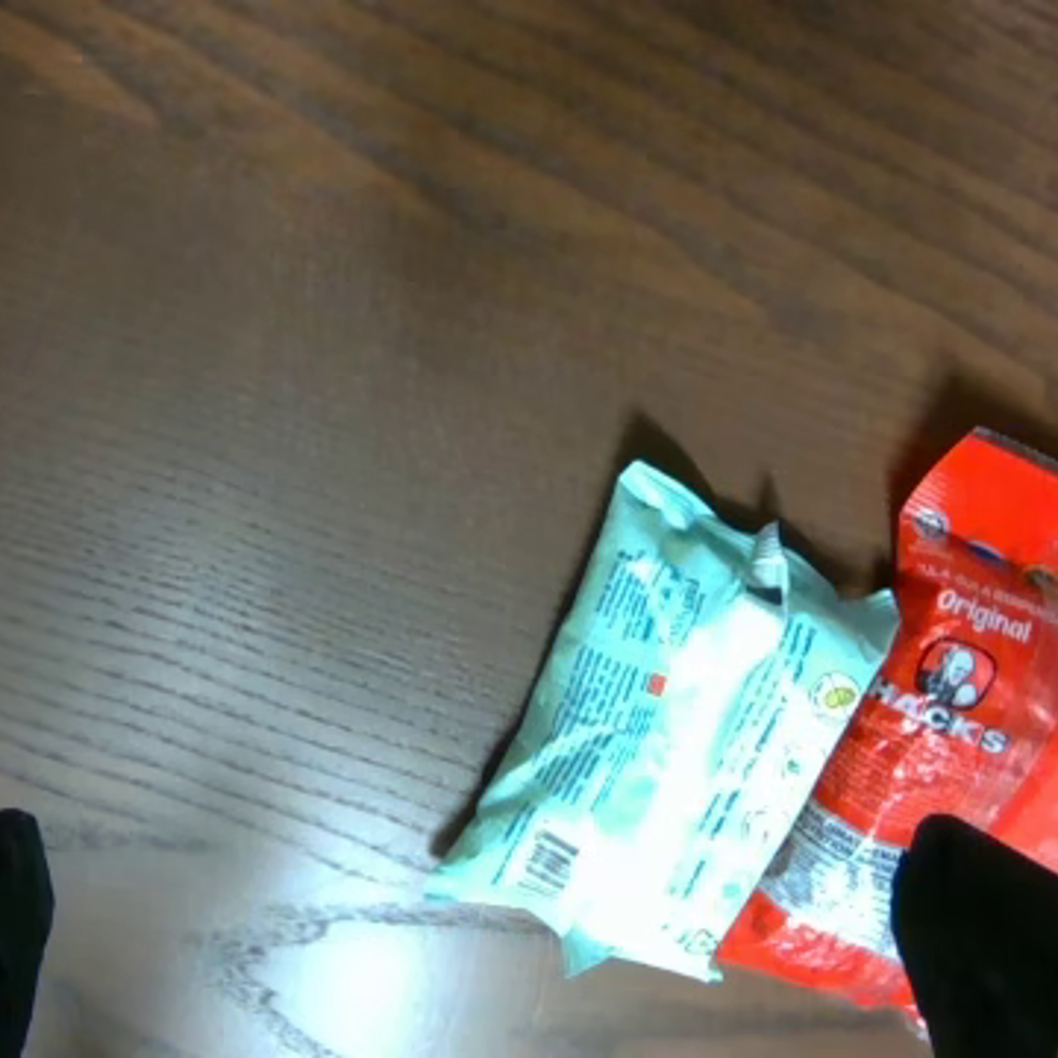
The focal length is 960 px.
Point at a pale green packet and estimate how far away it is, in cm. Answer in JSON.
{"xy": [709, 665], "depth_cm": 23.7}
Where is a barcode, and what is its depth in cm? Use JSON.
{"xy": [553, 853], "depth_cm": 25.1}
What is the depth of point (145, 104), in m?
0.232
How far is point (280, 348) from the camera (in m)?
0.245
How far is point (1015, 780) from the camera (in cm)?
23.6
